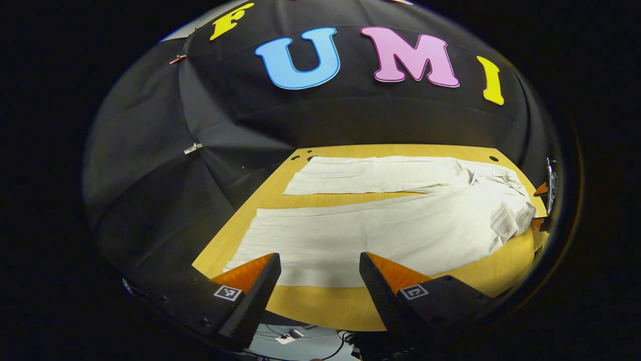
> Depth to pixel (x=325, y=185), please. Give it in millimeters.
479
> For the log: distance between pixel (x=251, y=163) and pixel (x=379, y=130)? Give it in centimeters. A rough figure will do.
65
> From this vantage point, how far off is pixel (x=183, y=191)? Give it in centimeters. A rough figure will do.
58
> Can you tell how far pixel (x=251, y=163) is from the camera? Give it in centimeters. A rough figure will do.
79
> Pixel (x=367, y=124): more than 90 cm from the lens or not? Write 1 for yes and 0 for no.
0
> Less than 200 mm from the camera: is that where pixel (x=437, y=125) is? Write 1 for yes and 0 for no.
0
